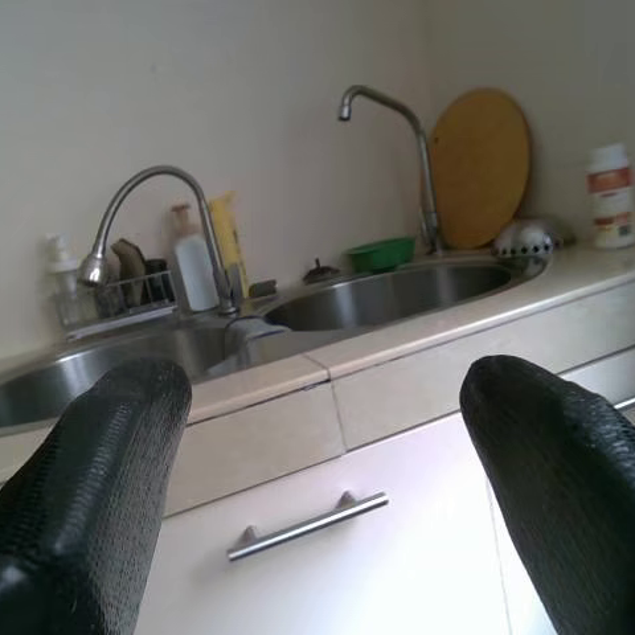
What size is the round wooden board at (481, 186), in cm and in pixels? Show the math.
Real size ≈ 27.1 cm
Edge pixels: (481, 89), (481, 246)
Apparent size = 246 - 89 = 157 px
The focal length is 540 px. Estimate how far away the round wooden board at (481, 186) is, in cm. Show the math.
Distance = focal length * real size / apparent size = 540 * 27.1 / 157 = 93.2 cm
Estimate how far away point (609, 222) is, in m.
0.71
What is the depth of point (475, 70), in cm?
93.6
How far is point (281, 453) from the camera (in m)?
0.47
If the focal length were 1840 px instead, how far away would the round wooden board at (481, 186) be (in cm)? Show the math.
Distance = focal length * real size / apparent size = 1840 * 27.1 / 157 = 317.6 cm
